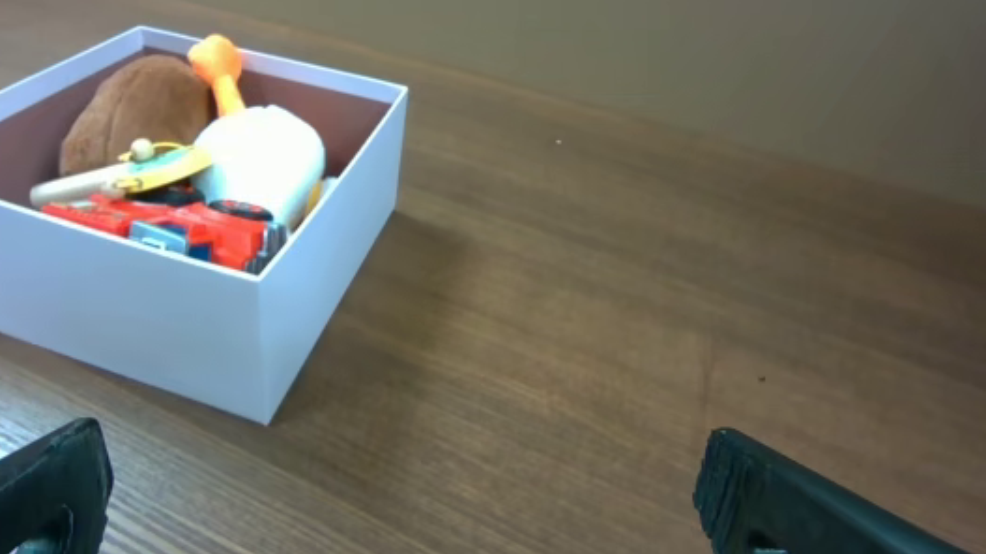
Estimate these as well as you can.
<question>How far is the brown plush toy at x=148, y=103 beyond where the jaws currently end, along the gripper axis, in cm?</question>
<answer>about 25.4 cm</answer>
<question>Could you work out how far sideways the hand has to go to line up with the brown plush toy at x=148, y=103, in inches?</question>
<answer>left by 5.8 in</answer>
